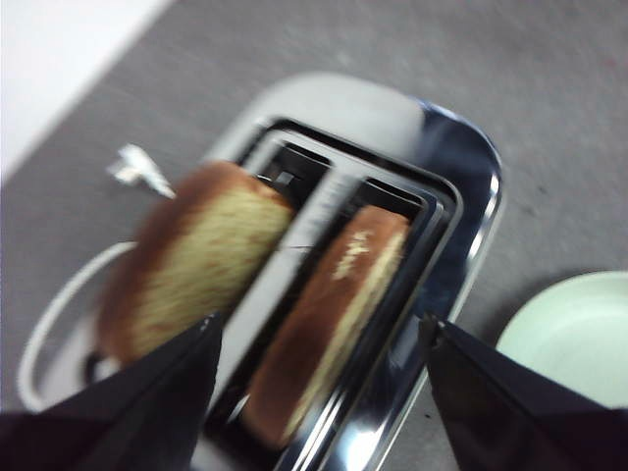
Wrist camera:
Input: Taking depth into account, what's the distance between the bread at [191, 260] and the spot at [301, 154]?
a. 3.4 centimetres
b. 5.5 centimetres
c. 2.1 centimetres
d. 8.9 centimetres
Output: d.
Input: Taking depth into account, what's the distance between the spot at [512, 175] and the spot at [345, 285]?
a. 56.1 centimetres
b. 30.3 centimetres
Output: b.
Input: Taking depth into account, what's the distance between the spot at [339, 336] and the spot at [168, 84]?
a. 47.6 centimetres
b. 26.9 centimetres
c. 15.2 centimetres
Output: a.
Input: Taking depth into account, what's the distance between the spot at [416, 180] and the spot at [245, 240]?
a. 9.4 centimetres
b. 2.0 centimetres
c. 20.1 centimetres
d. 4.4 centimetres
Output: a.
Input: which is nearer, the spot at [345, 285] or the bread at [191, 260]
a. the spot at [345, 285]
b. the bread at [191, 260]
Output: a.
